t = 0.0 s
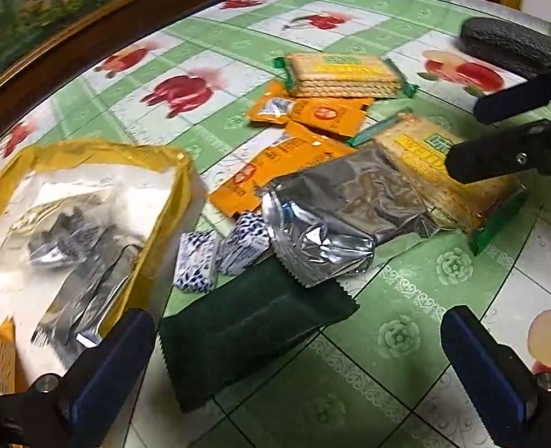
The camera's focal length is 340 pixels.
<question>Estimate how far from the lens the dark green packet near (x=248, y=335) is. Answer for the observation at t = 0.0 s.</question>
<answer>15.7 cm.</answer>
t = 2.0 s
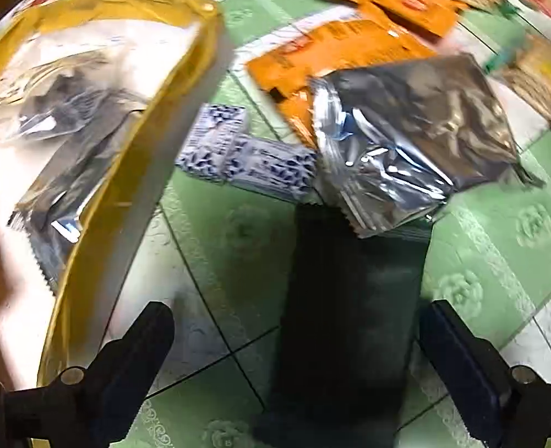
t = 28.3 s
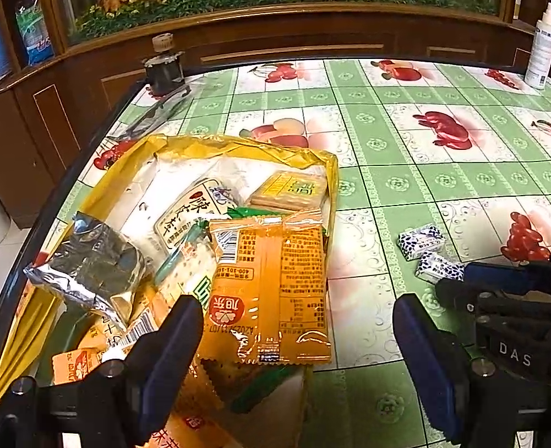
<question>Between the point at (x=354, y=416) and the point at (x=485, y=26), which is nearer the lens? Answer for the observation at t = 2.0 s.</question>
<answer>The point at (x=354, y=416).</answer>
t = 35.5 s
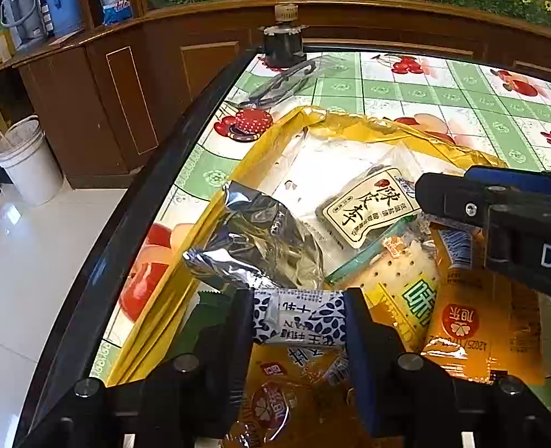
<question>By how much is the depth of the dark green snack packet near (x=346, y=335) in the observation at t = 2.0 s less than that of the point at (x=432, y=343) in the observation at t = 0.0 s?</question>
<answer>3.0 cm.</answer>
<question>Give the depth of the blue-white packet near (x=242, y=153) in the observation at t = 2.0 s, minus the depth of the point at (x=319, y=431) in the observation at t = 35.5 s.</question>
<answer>2.7 cm.</answer>
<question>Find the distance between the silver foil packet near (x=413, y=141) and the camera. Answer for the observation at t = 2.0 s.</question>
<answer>10.8 cm.</answer>
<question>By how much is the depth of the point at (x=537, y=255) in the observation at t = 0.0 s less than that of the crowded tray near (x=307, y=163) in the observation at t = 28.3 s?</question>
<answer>13.8 cm.</answer>
